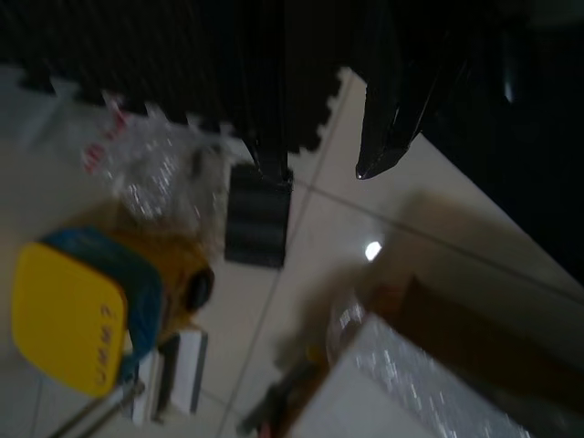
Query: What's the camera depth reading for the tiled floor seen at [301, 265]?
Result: Maybe 71.5 cm.
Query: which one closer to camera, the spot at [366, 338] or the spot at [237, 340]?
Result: The spot at [366, 338] is nearer.
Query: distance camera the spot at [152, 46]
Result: About 45.0 cm.
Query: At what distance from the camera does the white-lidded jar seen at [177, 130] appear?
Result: There isn't a white-lidded jar in this view.
